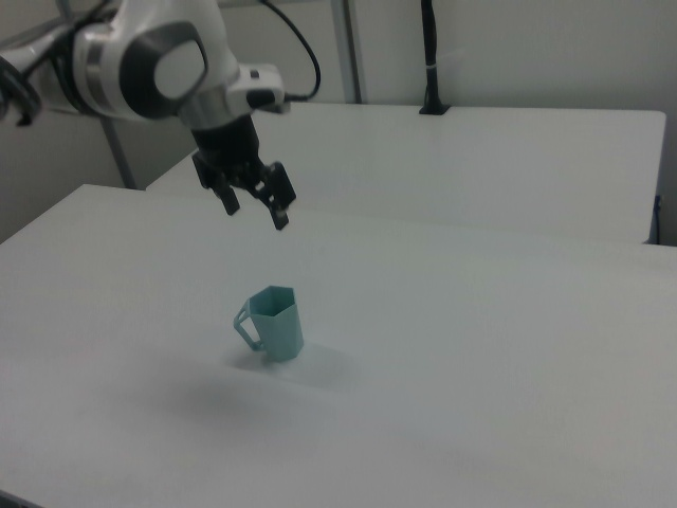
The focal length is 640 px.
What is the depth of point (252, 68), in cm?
77.3
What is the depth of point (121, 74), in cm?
61.1
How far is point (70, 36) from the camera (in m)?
0.65
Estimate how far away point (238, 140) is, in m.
0.77
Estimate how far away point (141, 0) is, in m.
0.64
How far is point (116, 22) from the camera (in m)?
0.63
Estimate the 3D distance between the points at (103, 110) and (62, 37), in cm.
8.4
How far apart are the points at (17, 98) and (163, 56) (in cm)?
15.1
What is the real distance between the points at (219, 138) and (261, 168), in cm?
6.6
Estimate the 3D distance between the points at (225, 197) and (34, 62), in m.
0.31
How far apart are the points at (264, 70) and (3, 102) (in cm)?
28.9
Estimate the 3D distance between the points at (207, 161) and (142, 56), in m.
0.20
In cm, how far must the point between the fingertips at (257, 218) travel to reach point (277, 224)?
5.2
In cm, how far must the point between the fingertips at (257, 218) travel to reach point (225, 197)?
5.3
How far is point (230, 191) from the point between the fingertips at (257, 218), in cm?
5.5
